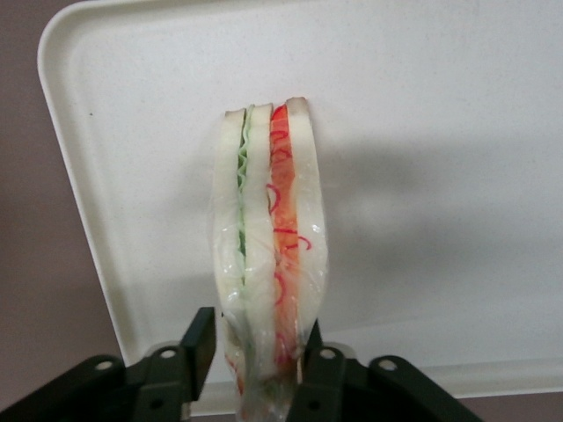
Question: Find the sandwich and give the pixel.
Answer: (268, 229)

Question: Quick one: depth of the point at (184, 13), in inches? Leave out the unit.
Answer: 7.1

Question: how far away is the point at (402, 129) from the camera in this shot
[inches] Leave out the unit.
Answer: 7.7

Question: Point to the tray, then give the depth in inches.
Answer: (439, 132), 7.7 inches

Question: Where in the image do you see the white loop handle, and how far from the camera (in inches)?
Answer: Not found

